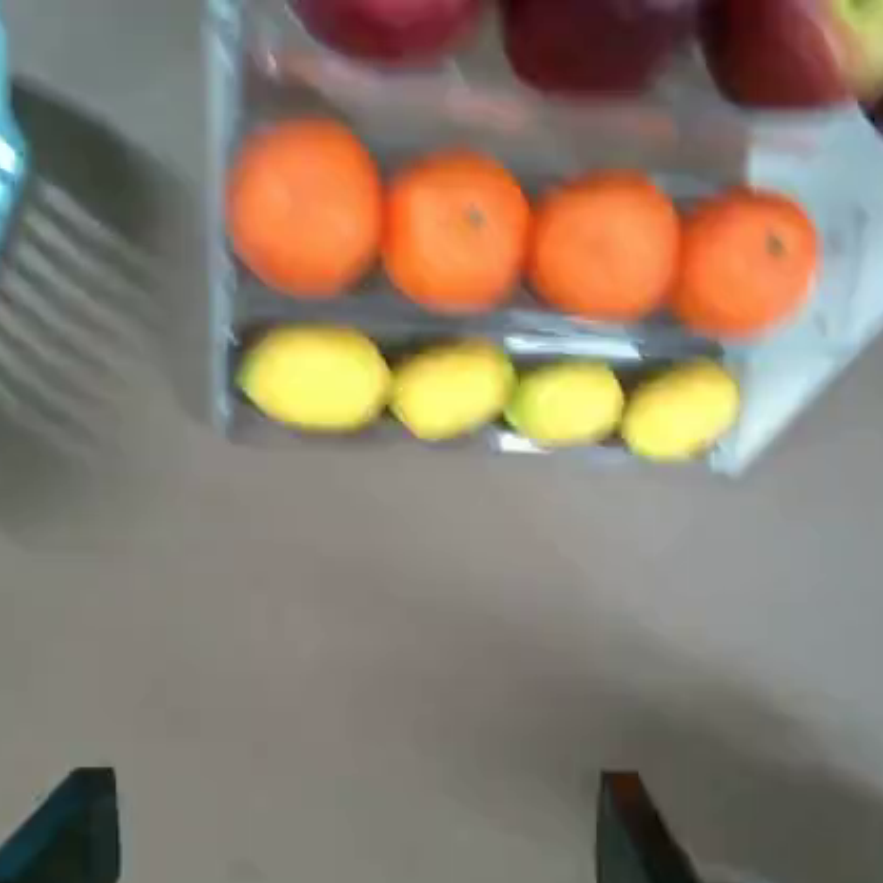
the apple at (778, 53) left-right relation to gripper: Right.
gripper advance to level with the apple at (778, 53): 0.153 metres.
